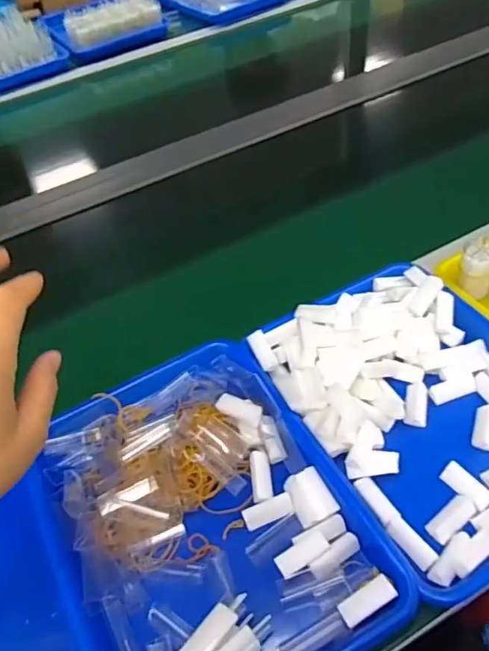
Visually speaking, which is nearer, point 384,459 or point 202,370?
point 384,459

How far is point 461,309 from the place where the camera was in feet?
1.92

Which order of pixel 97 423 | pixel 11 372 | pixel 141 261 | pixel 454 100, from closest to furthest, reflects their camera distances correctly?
pixel 11 372, pixel 97 423, pixel 141 261, pixel 454 100

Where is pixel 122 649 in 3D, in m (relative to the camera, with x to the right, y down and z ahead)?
(-0.095, 0.254, 0.398)

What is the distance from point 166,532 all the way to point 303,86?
1917mm

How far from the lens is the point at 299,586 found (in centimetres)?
41.9

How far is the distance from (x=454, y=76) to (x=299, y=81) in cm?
58.7

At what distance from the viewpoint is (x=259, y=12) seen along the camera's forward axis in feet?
4.71

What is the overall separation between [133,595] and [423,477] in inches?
10.81

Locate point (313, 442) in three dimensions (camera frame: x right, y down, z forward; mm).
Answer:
(64, 111, 490)

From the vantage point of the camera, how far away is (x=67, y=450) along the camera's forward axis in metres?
0.52

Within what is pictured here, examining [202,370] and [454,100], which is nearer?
[202,370]

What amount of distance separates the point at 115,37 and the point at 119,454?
43.56 inches

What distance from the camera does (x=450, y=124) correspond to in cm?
215.4

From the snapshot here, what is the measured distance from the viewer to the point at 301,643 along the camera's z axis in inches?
15.43

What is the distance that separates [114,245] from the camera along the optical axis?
1.51 m

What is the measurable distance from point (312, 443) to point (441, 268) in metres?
0.29

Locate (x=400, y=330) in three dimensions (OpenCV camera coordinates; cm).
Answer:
(16.9, 0.7, 57.6)

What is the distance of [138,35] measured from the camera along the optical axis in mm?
1300

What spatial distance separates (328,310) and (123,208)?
3.336ft

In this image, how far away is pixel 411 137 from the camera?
2.24 metres

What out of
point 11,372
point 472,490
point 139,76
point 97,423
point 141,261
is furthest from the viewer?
point 141,261

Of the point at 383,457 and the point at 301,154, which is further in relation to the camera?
the point at 301,154
